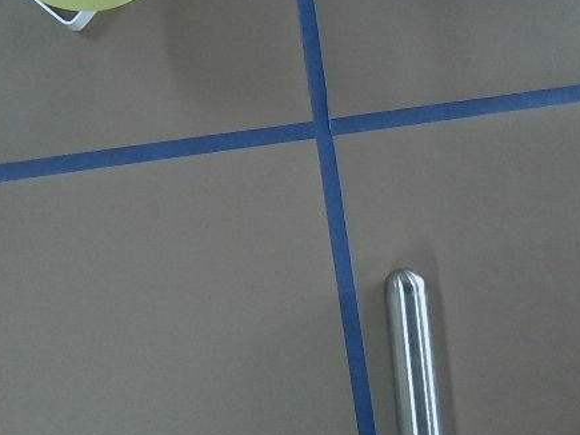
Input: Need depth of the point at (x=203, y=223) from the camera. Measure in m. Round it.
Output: 0.34 metres
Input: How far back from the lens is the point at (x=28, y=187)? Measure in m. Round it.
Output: 0.34 metres
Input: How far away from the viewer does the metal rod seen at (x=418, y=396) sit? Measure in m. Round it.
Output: 0.34 metres
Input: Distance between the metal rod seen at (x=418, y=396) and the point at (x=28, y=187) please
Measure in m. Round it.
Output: 0.24 metres
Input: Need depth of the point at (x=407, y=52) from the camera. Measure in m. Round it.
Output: 0.35 metres
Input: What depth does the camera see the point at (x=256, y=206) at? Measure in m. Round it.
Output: 0.35 metres
